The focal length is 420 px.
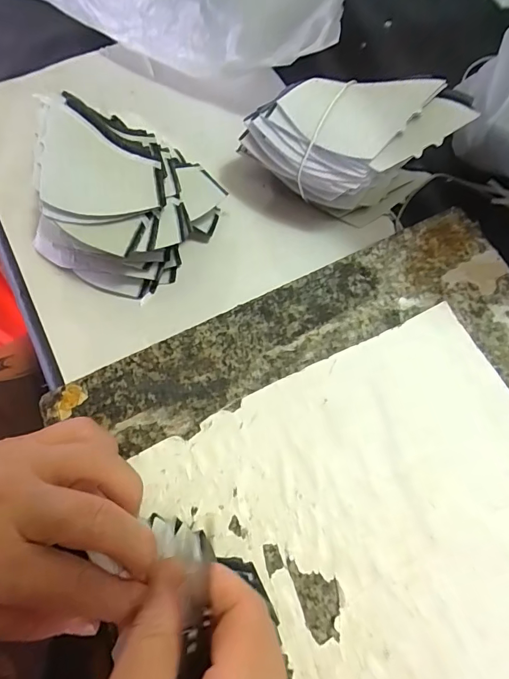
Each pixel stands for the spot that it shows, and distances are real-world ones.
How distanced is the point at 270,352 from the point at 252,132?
0.148 meters

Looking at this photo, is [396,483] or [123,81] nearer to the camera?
[396,483]

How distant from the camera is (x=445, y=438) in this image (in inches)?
9.40

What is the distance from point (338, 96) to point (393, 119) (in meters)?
0.036

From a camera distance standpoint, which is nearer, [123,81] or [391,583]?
[391,583]

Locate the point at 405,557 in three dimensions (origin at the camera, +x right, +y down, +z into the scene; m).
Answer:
(0.078, 0.113, 0.220)

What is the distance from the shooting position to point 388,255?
276mm

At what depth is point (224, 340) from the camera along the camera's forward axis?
26.2 centimetres

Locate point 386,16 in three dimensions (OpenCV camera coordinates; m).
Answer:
(0.120, -0.294, 0.385)

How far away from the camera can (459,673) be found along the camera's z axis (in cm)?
20.3

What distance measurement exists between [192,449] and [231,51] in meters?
0.287

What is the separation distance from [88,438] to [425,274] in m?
0.221

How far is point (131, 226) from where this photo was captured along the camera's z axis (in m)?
0.258

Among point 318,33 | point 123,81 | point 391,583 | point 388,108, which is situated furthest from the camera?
point 123,81

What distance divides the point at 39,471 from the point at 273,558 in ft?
0.408

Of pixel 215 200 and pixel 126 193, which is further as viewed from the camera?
pixel 215 200

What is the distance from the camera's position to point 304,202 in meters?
0.330

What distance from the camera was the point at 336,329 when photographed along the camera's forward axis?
262 mm

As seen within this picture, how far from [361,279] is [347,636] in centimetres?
19.6

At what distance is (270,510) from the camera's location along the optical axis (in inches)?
9.01

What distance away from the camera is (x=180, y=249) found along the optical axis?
1.032ft

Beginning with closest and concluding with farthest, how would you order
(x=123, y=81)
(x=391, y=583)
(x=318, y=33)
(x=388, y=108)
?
(x=391, y=583), (x=388, y=108), (x=318, y=33), (x=123, y=81)

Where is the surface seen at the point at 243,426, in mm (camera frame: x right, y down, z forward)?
(-6, 50, 244)
